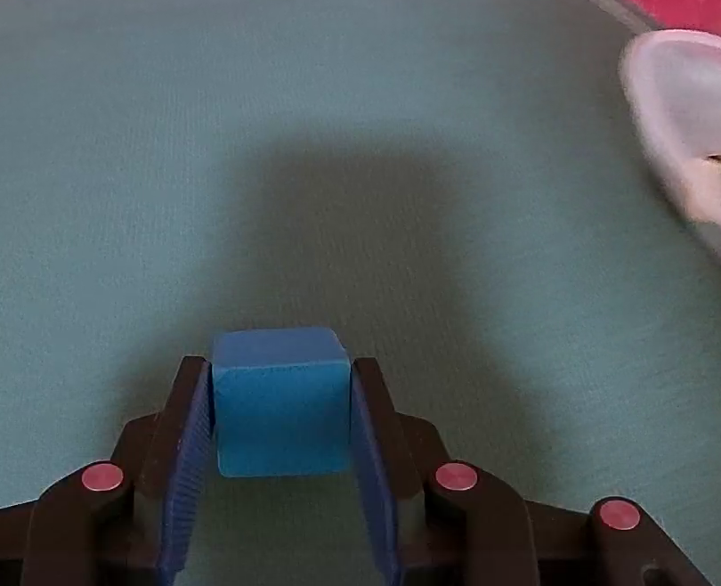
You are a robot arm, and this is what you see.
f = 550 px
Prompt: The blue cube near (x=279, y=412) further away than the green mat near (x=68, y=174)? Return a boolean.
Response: False

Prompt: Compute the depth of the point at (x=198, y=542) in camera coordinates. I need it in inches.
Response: Its depth is about 5.0 in.

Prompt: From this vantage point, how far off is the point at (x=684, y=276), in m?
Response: That's 0.197 m.

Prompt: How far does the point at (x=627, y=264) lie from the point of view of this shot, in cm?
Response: 19.7 cm from the camera.

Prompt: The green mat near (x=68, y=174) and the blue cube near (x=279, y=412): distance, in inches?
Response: Roughly 5.8 in in a straight line.

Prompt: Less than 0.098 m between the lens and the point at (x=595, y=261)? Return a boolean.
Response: False

